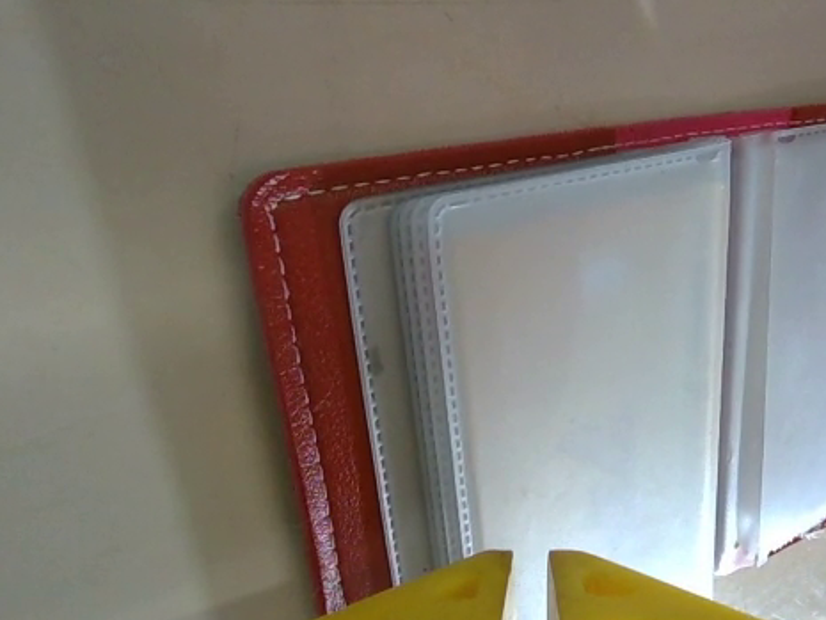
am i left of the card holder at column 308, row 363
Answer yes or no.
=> no
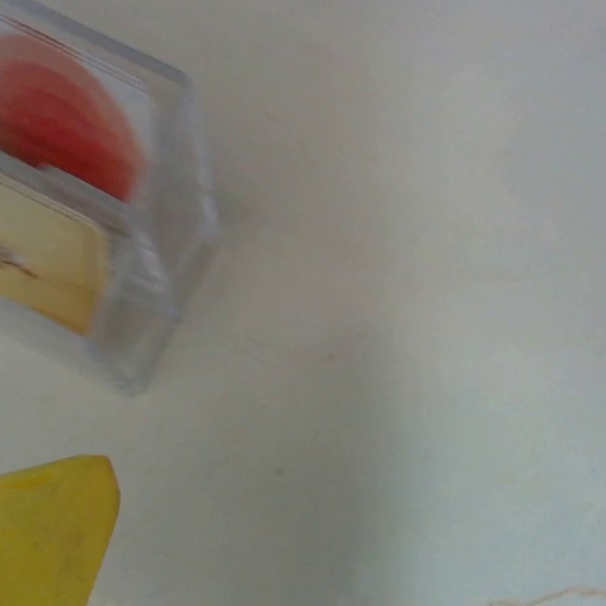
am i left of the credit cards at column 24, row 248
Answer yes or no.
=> no
